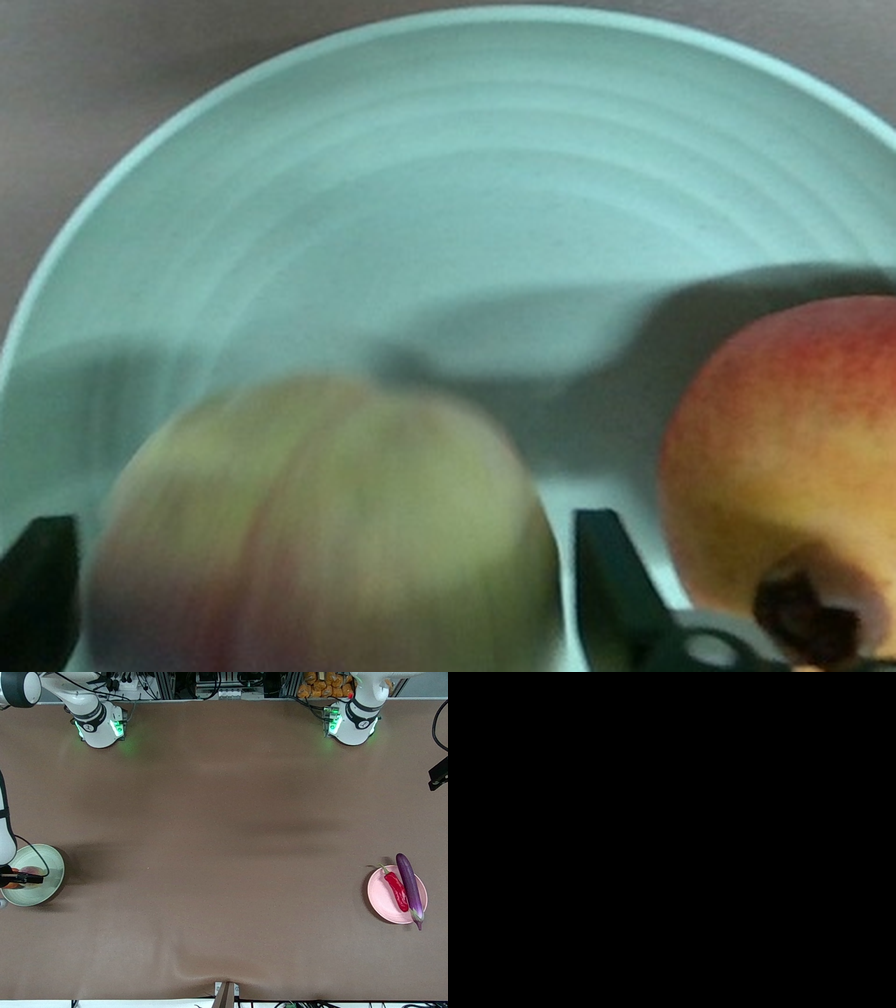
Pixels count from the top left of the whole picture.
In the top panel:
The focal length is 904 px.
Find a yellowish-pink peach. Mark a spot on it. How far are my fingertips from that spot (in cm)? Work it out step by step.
Where the fingertips would meet: at (327, 540), depth ≈ 16.4 cm
Yellowish-pink peach: at (324, 582), depth ≈ 11.3 cm
Forward = object depth - fingertip depth = 11.3 - 16.4 = -5.1 cm
Right of the fingertips ≈ 0.3 cm
Down from the fingertips ≈ -1.3 cm
Straight-line distance = sqrt(forward^2 + right^2 + down^2) = sqrt((-5.1)^2 + 0.3^2 + (-1.3)^2) = 5.3 cm
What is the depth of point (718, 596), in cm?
14.2
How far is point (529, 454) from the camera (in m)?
0.204
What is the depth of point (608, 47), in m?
0.170
